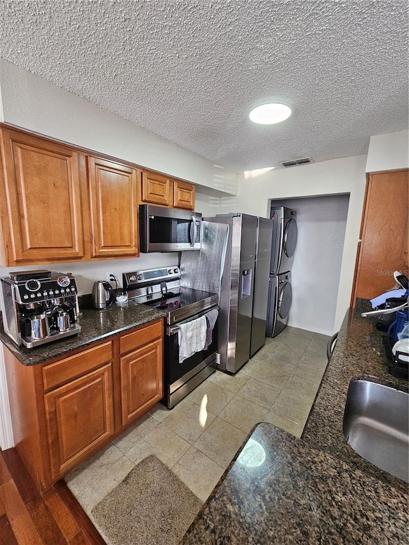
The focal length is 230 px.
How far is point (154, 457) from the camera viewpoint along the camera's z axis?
5.46 feet

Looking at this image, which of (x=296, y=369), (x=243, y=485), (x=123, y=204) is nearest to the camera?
(x=243, y=485)

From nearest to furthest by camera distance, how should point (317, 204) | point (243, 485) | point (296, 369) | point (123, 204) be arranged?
point (243, 485), point (123, 204), point (296, 369), point (317, 204)

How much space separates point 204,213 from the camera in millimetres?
3381

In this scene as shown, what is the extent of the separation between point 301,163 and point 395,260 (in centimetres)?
156

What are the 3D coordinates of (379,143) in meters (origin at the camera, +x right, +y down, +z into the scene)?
(1.56, -1.16, 2.07)

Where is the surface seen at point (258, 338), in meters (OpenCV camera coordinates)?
(0.72, 0.88, 3.09)

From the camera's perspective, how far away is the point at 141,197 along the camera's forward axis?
6.86 feet

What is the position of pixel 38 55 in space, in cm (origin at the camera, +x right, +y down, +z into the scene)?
(-87, -114, 122)

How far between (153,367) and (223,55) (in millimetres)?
2109

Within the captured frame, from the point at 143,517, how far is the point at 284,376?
72.9 inches

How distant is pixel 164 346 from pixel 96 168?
1.52 meters

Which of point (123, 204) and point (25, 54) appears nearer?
point (25, 54)

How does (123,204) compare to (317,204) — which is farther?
(317,204)

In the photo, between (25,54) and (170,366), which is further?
(170,366)

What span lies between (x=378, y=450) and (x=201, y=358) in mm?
1666

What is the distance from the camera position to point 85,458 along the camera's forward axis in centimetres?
154

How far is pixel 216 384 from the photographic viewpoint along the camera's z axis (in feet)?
8.16

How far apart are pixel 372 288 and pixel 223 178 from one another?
7.10 ft

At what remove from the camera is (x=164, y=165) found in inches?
87.6

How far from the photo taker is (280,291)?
3.46 meters

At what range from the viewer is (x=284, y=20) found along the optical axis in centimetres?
100

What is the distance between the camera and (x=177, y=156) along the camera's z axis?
7.73 feet
